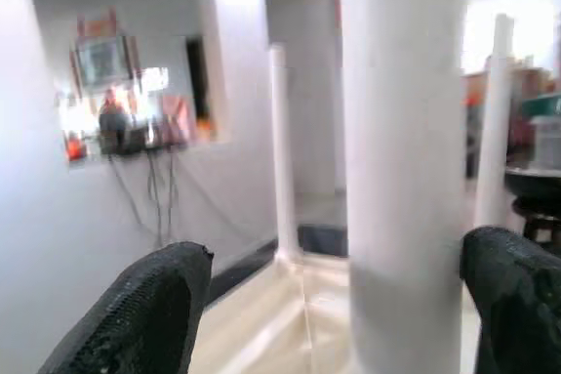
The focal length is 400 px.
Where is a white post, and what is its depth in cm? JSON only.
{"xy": [402, 18], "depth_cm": 8.4}
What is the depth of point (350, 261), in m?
0.10
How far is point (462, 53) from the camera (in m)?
0.09
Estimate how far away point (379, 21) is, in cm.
8.6
